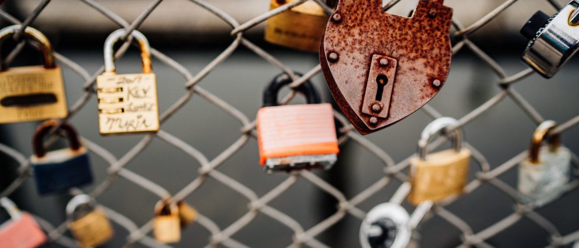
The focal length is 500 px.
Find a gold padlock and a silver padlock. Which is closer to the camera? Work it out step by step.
Gold padlock: at (126, 93), depth ≈ 30.1 cm
Silver padlock: at (544, 167), depth ≈ 37.6 cm
Depths: 30.1 < 37.6
Closer to the camera: gold padlock
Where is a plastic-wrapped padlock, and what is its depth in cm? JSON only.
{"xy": [296, 130], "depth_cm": 30.2}
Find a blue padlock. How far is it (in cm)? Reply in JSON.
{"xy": [60, 161], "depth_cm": 37.4}
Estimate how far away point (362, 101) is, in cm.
26.6
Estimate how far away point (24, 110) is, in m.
0.33
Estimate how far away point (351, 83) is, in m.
0.27
